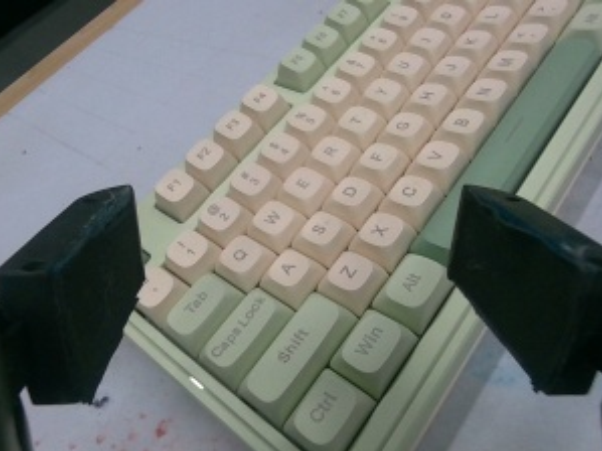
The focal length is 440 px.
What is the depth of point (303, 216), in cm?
16.6
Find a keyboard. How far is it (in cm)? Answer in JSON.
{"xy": [305, 319], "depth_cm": 13.9}
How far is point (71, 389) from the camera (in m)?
0.076
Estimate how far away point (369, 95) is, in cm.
18.6
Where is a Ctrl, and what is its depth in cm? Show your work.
Pixel: (331, 413)
Edges: (307, 449), (352, 385)
Size in the image = sqrt((352 - 307)^2 + (449 - 385)^2) = 78 px
True size: about 2.1 cm
Depth = focal length * true size / size in the image = 440 * 2.1 / 78 = 11.8 cm
